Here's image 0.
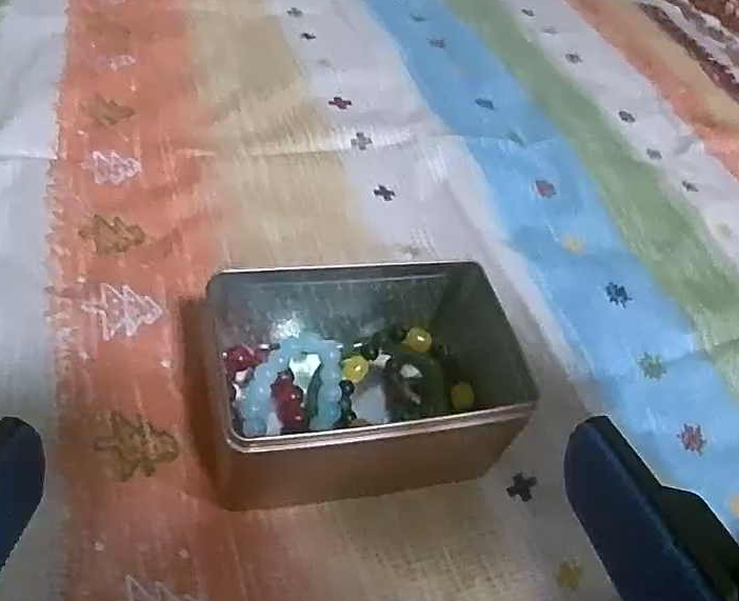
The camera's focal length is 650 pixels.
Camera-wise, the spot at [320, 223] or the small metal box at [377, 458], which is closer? small metal box at [377, 458]
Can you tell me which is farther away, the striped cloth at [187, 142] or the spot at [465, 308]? striped cloth at [187, 142]
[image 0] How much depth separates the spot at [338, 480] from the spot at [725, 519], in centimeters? 5.3
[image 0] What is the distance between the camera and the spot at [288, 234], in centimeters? 40.9
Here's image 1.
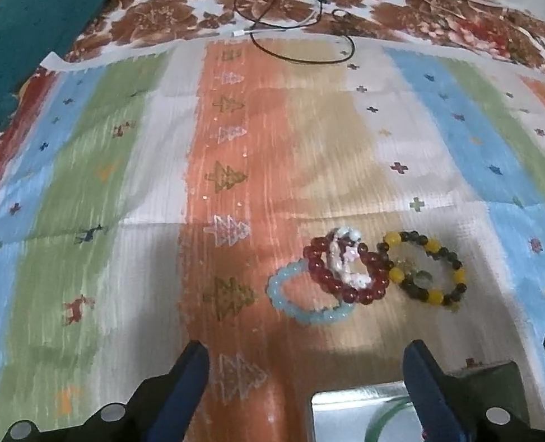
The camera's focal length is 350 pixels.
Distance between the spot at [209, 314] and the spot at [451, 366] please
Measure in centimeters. 19.8
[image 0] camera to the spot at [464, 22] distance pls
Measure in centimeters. 68.3
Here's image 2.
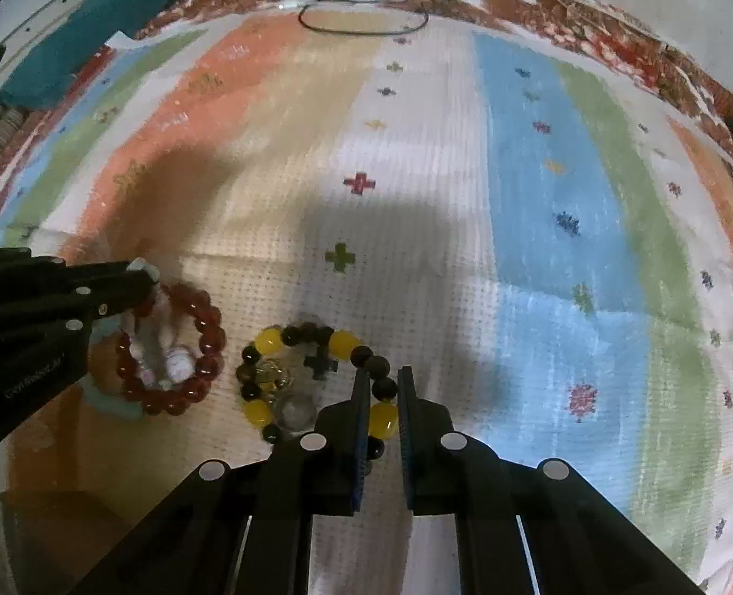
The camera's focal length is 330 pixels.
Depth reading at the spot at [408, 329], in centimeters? 15.6
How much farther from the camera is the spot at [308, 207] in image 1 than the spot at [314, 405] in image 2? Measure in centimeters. 18.3
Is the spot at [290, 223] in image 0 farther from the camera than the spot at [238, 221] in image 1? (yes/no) Yes.
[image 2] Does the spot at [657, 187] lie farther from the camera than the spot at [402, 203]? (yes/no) Yes.
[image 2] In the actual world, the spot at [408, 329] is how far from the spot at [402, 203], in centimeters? 7.8
